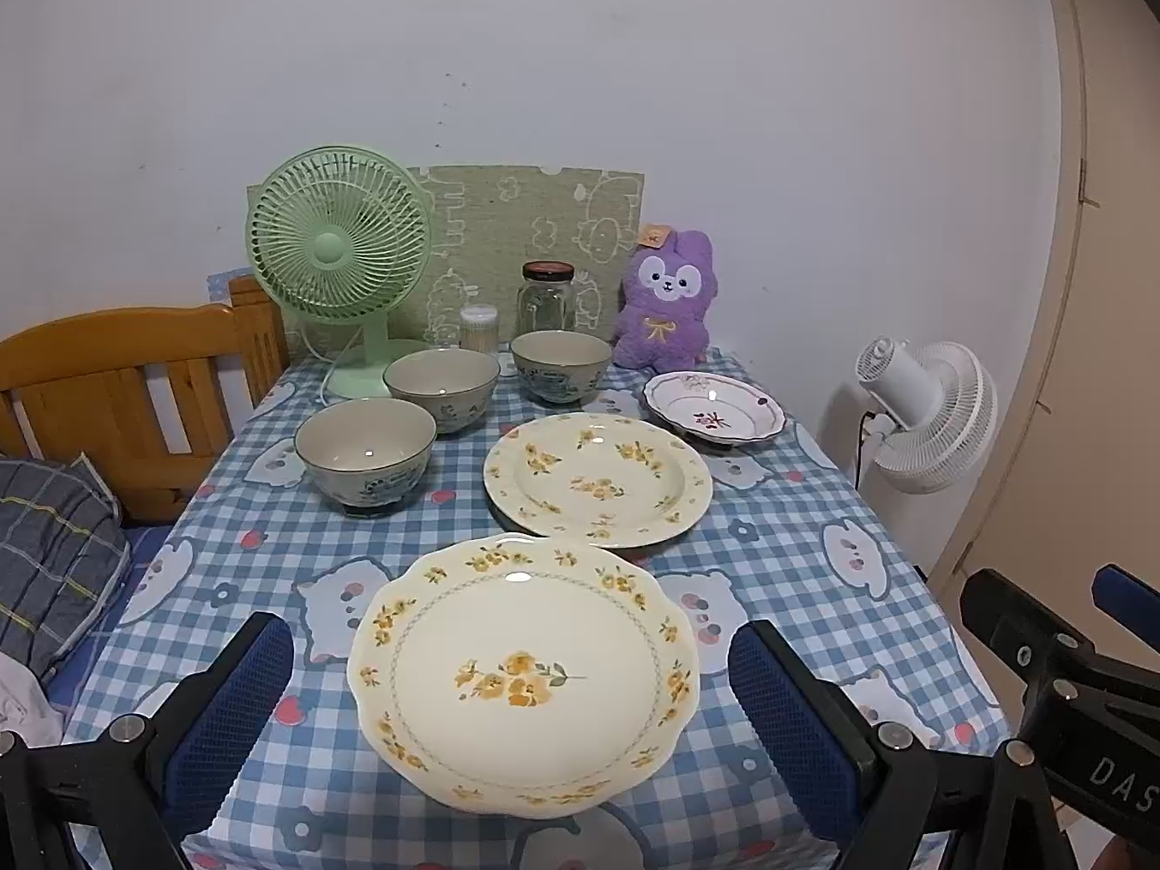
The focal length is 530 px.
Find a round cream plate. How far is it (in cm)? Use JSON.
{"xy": [598, 480], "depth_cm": 50.3}
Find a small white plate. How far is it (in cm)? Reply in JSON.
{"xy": [714, 402], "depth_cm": 64.3}
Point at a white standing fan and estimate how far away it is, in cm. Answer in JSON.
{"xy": [922, 411], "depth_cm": 67.9}
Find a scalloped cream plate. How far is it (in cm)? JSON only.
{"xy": [525, 674], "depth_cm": 32.1}
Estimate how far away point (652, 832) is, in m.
0.232
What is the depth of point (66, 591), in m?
0.640
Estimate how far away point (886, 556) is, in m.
0.406
